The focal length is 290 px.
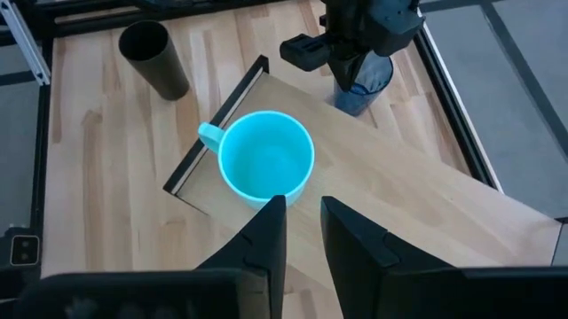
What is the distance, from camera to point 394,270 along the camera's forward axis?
0.191 ft

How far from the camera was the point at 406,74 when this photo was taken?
0.568 meters

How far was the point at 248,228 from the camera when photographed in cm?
7.7

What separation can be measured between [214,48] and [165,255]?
40.3 centimetres

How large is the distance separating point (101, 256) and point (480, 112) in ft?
5.771

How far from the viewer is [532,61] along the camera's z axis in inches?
64.21

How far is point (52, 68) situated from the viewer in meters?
0.567

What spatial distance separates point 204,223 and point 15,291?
294mm

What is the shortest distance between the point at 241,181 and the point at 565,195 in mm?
1769

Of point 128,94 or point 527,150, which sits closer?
point 128,94

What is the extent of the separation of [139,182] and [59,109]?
225 mm

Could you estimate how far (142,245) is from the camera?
1.519 ft

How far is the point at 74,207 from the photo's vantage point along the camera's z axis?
1.576 feet

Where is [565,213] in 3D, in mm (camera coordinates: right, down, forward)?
(1332, 258, 1347)

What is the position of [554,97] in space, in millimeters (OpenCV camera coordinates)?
(1477, -338, 1556)

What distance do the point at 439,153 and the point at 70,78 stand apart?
2.342 ft

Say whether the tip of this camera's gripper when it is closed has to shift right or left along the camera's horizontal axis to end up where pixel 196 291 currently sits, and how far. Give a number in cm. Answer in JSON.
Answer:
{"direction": "left", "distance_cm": 2.1}

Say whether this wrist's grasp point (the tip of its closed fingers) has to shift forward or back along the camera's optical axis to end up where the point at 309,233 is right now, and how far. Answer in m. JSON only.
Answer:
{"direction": "forward", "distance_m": 0.217}

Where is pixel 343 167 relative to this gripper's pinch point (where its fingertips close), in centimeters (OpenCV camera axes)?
(6.3, -0.9, 24.2)

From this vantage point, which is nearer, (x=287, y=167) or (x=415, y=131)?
(x=287, y=167)

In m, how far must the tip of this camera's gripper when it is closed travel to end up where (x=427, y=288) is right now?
0.064

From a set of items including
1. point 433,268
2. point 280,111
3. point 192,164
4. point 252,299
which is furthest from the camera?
point 280,111

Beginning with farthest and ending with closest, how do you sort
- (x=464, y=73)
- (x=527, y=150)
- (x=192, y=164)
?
1. (x=464, y=73)
2. (x=527, y=150)
3. (x=192, y=164)

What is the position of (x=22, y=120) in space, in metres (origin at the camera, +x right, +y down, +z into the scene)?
(-0.482, -0.071, 0.530)

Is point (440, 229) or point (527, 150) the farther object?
point (527, 150)

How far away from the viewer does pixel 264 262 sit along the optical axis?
0.197 feet

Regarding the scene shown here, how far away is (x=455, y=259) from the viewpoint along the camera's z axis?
1.039ft
